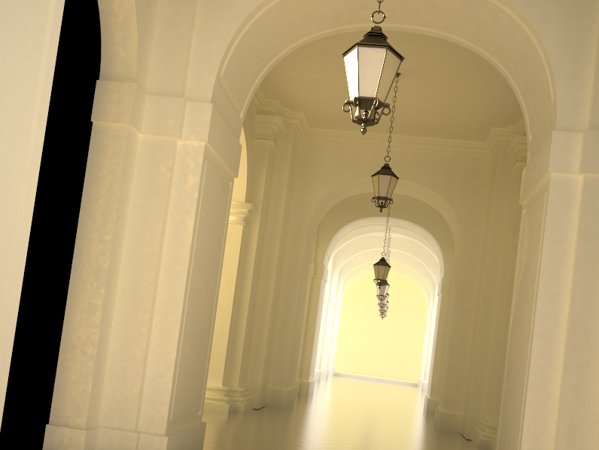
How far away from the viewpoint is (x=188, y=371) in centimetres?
735

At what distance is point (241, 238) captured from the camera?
13624 millimetres

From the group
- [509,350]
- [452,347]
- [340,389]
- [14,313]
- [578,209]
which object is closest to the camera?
[14,313]

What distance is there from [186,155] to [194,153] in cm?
9

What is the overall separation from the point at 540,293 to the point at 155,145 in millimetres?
4284

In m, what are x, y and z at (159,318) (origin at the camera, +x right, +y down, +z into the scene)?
(-1.50, 0.99, 6.96)

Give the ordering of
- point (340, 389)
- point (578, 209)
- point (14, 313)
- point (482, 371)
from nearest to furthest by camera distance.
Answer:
point (14, 313) < point (578, 209) < point (482, 371) < point (340, 389)

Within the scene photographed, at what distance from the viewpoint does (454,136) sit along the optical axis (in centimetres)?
1521

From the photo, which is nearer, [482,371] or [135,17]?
[135,17]

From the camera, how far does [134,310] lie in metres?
6.91

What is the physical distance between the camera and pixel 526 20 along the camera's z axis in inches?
279

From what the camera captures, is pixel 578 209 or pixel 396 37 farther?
pixel 396 37

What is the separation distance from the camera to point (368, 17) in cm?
845

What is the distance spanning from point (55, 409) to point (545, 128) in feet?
19.5

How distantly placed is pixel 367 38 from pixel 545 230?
2.71 m

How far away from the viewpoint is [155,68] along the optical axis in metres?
7.39

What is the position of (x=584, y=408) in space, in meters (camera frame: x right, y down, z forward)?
(2.73, 1.75, 6.14)

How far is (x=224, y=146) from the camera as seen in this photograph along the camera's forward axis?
7908 millimetres

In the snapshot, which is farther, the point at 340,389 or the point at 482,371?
the point at 340,389

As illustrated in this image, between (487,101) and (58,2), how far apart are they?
1025cm

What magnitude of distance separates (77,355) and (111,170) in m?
1.92

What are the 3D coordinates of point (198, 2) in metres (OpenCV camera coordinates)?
(-1.11, -2.41, 7.58)

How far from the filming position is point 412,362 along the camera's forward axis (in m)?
40.5
